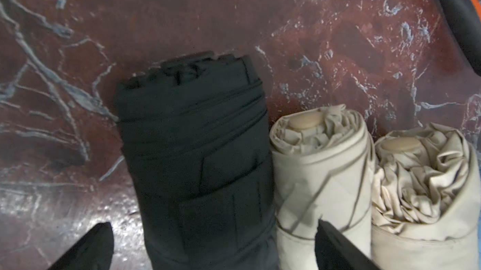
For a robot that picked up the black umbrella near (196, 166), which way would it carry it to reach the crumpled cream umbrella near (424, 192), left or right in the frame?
right

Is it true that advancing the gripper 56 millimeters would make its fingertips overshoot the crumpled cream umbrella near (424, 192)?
yes

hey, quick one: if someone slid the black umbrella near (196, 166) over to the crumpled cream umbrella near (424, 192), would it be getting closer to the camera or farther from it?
farther

